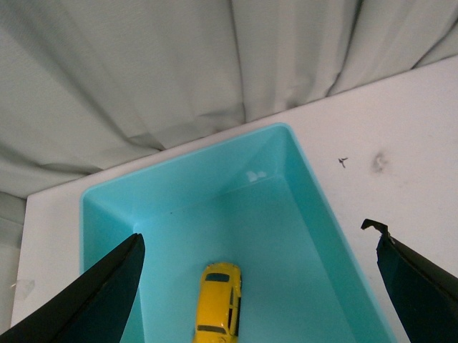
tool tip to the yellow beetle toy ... 0.22 metres
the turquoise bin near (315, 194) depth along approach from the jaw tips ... 0.16 metres
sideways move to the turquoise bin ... 0.08 metres to the right
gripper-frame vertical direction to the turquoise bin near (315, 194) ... down
